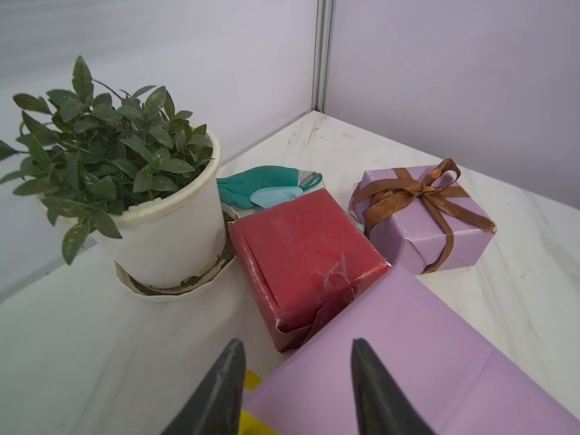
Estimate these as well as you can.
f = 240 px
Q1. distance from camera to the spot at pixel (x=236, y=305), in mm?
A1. approx. 307 mm

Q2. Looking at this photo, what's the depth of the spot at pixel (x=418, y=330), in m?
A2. approx. 0.149 m

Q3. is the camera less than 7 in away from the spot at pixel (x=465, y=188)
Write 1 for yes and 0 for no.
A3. 0

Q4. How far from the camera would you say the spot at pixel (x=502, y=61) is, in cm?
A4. approx. 43.0 cm

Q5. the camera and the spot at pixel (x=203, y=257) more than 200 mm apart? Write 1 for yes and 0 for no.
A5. 1

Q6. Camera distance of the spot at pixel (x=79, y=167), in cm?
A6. approx. 19.2 cm

